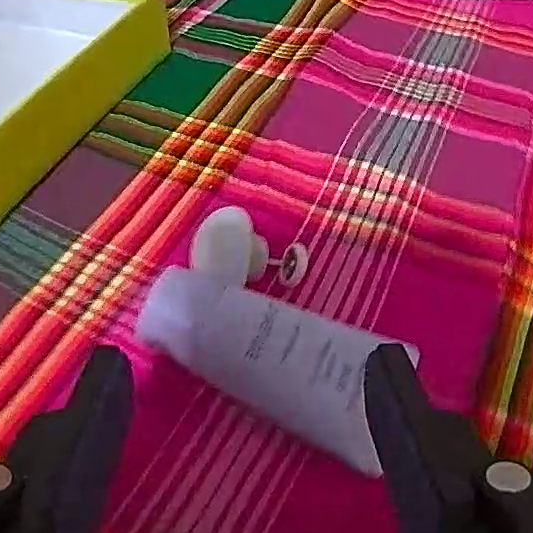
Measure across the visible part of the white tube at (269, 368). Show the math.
True span ~ 2.7 cm
Edge pixels: (255, 408), (292, 306)
Span in the image = sqrt((292 - 255)**2 + (408 - 306)**2) = 109 px
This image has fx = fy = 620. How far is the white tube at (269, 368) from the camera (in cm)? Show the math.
Depth = focal length * true span / span in the image = 620 * 2.7 / 109 = 15.4 cm
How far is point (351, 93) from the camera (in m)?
0.245
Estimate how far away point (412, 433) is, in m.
0.089
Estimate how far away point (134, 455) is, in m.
0.140
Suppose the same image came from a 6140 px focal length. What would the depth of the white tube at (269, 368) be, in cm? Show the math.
Depth = focal length * true span / span in the image = 6140 * 2.7 / 109 = 152.1 cm
